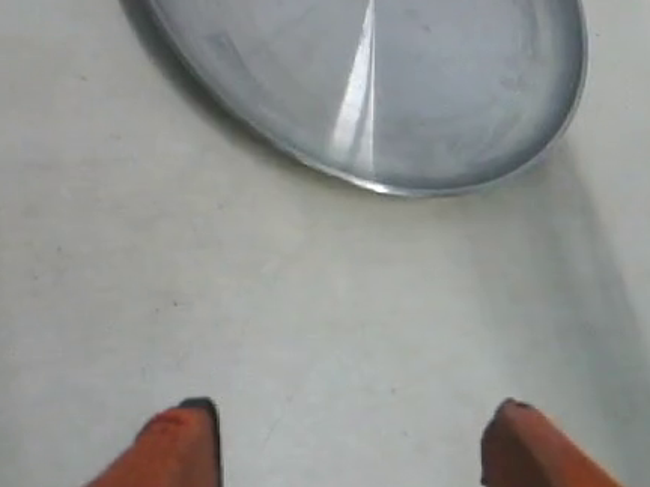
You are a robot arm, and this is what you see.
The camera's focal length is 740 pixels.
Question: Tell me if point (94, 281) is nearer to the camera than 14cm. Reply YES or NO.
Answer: NO

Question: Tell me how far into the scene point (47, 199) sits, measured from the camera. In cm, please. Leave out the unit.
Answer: 29.1

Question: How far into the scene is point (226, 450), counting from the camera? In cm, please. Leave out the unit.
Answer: 28.5

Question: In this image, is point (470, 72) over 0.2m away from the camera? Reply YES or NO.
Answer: YES

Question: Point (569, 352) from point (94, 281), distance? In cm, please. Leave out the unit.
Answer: 22.6

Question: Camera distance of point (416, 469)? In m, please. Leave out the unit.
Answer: 0.312

